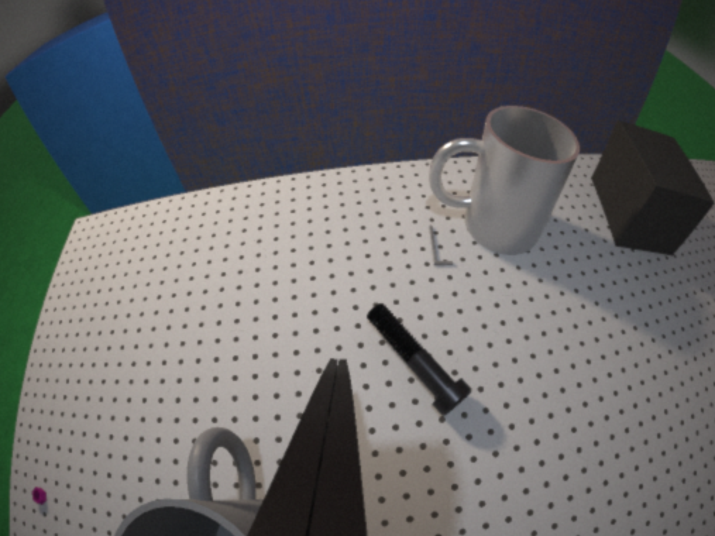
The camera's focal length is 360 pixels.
line length the box at pixel [649, 191] to the point at [442, 296] - 20 centimeters
direct distance the hex key at pixel [433, 250]–the bolt at pixel [419, 360] - 10 centimeters
viewer distance to the bolt at pixel [419, 360] - 22 centimeters
farther from lens, the mug at pixel [200, 490] or the nut at pixel [38, 495] - the nut
